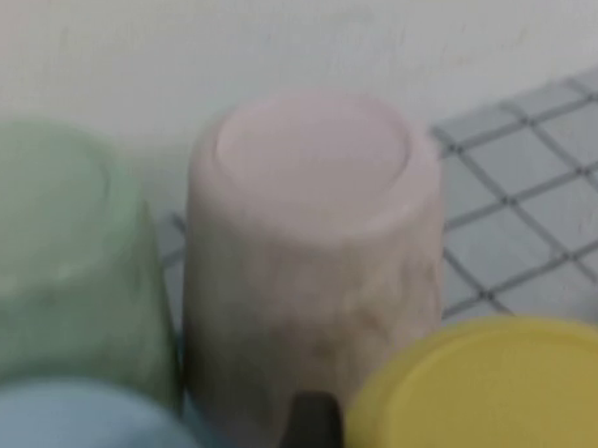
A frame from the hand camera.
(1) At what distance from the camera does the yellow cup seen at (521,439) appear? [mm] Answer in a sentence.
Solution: The camera's distance to the yellow cup seen at (521,439) comes out to 92 millimetres.
